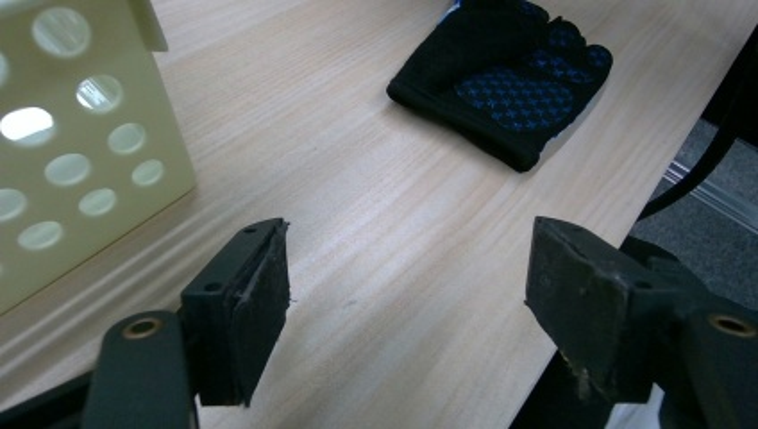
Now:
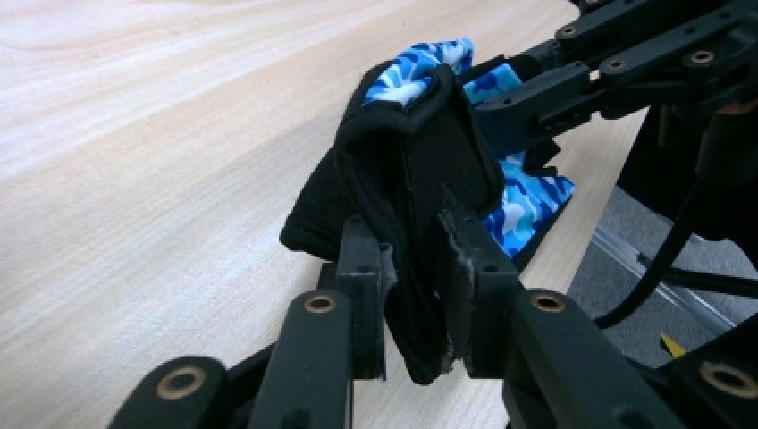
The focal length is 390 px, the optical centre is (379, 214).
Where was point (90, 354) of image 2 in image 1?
[270, 161]
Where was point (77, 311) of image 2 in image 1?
[257, 135]
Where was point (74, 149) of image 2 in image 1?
[237, 33]
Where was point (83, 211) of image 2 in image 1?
[250, 73]
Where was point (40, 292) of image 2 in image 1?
[230, 121]
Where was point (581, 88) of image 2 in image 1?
moved
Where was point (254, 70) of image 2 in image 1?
out of view
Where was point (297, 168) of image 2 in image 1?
[410, 45]
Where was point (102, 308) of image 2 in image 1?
[274, 133]
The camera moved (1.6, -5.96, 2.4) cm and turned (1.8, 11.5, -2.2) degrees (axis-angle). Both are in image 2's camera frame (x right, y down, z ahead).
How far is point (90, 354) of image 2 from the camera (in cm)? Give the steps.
Same point in image 1: (270, 161)
Lens distortion: small
With the camera's turn undone = (270, 161) rotated by (-1.8, -11.5, 2.2) degrees = (182, 164)
Disparity in y = 164 − 354 = -190 px
Pixels from centre = 164 − 214 = -50 px
Depth = (focal length × move down − pixels from centre × move ahead) ÷ disparity = (390 × (-5.96) − (-50) × 2.4) ÷ (-190) = (-2324.4 − (-120)) ÷ (-190) = -2204.4 ÷ (-190) = 11.6 cm
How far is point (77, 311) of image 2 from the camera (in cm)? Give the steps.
Same point in image 1: (257, 135)
Lens distortion: small
With the camera's turn undone = (257, 135) rotated by (-1.8, -11.5, 2.2) degrees = (168, 135)
Disparity in y = 135 − 311 = -176 px
Pixels from centre = 135 − 214 = -79 px
Depth = (focal length × move down − pixels from centre × move ahead) ÷ disparity = (390 × (-5.96) − (-79) × 2.4) ÷ (-176) = (-2324.4 − (-189.6)) ÷ (-176) = -2134.8 ÷ (-176) = 12.1 cm
